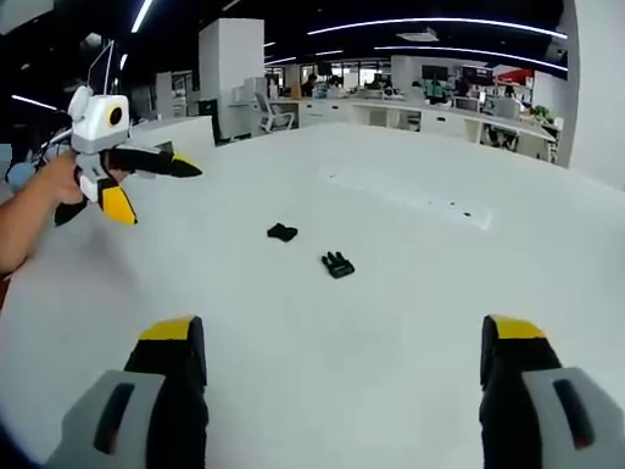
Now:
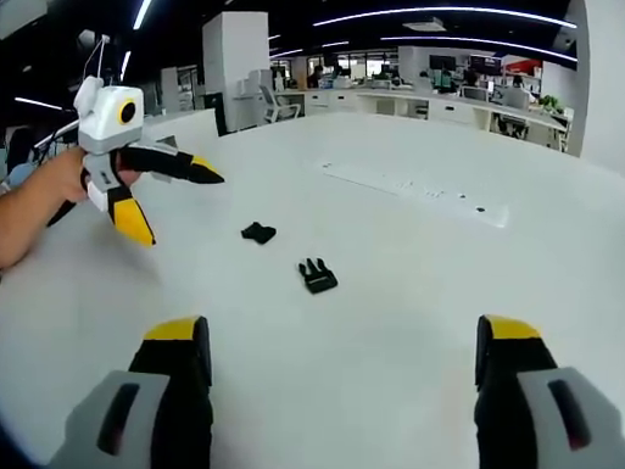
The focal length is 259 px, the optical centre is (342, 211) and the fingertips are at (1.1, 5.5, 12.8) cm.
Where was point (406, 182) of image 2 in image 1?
[404, 191]
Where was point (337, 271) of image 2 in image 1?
[353, 262]
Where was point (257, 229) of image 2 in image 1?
[281, 229]
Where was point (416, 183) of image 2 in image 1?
[413, 193]
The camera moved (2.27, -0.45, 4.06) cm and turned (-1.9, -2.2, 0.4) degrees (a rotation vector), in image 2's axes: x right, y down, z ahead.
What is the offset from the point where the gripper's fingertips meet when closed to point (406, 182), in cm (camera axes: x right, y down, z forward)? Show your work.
In image 1: (404, 191)
Lens distortion: small
Without the rotation = (404, 191) rotated by (1.9, 2.2, -0.4) degrees = (415, 182)
Parallax in x = 415 − 406 = 9 px, too small to triangulate
Estimated depth ≈ 32.7 cm
Right of the camera ≈ 8.2 cm
Down from the camera ≈ -3.8 cm
From the fingertips = (right, down, depth) − fingertips = (8.2, -3.8, 32.7) − (1.1, 5.5, 12.8) = (7.1, -9.3, 19.9) cm
Between the fingers? no
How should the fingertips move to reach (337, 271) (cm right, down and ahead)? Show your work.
In image 1: (353, 262)
Lens distortion: small
Without the rotation = (353, 262) rotated by (1.9, 2.2, -0.4) degrees = (363, 253)
Parallax in x = 363 − 337 = 26 px
Pixels from centre = 363 − 342 = 21 px
Depth = (focal length × move right − pixels from centre × move ahead) ÷ parallax = (259 × 2.27 − 21 × 4.06) ÷ 26 = (587.93 − 85.26) ÷ 26 = 502.67 ÷ 26 = 19.3 cm
Right of the camera = (x − centre x) × depth ÷ focal length = (337 − 342) × 19.3 ÷ 259 = -0.4 cm
Down from the camera = (y − centre y) × depth ÷ focal length = (271 − 211) × 19.3 ÷ 259 = 4.5 cm
From the fingertips = (right, down, depth) − fingertips = (-0.4, 4.5, 19.3) − (1.1, 5.5, 12.8) = (-1.5, -1.0, 6.5) cm
Between the fingers? no
